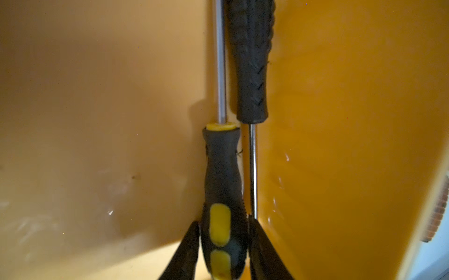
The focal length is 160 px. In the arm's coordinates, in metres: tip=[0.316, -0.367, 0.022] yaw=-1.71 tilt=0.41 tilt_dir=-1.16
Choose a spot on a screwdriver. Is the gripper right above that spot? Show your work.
Screwdriver: at (222, 170)
Spot straight below the gripper: (223, 226)
Gap right in the picture: about -0.005 m
Gap up in the picture: about 0.041 m
Picture right, in the arm's axes = (cos(yaw), sin(yaw)) = (cos(-1.71), sin(-1.71)) = (-0.139, -0.990)
Picture up, in the arm's axes = (-sin(yaw), cos(yaw)) = (0.990, -0.139)
Move = gap right * picture right + gap up * picture up = -0.005 * (-0.139, -0.990) + 0.041 * (0.990, -0.139) = (0.041, -0.001) m
Goal = tip + move = (0.316, -0.367) + (0.041, -0.001) = (0.357, -0.368) m
Length of the move = sqrt(0.041^2 + (-0.001)^2) = 0.041 m
Lined up (within 0.02 m)? 0.041 >= 0.02, so no
